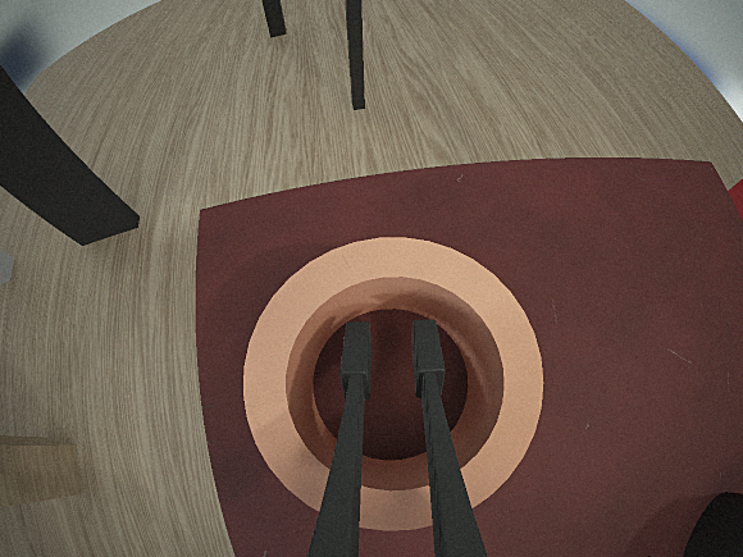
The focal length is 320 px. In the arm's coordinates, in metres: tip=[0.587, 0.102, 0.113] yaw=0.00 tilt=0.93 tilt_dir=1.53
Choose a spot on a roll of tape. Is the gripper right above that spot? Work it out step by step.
Roll of tape: at (424, 292)
Going straight down, the gripper lands at: (388, 345)
Gap right in the image ≈ 0.014 m
Gap up in the image ≈ 0.016 m
Image right, in the arm's axes = (cos(yaw), sin(yaw)) = (cos(0.00), sin(0.00)) = (1.000, 0.000)
Image up, in the arm's axes = (-sin(yaw), cos(yaw)) = (0.000, 1.000)
Move = gap right · image right + gap up · image up = 0.014 · (1.000, 0.000) + 0.016 · (0.000, 1.000) = (0.014, 0.016) m
Goal = tip + move = (0.587, 0.102) + (0.014, 0.016) = (0.601, 0.118) m
Length of the move = √(0.014² + 0.016²) = 0.021 m
Lined up (within 0.02 m)? 0.021 ≥ 0.02, so no
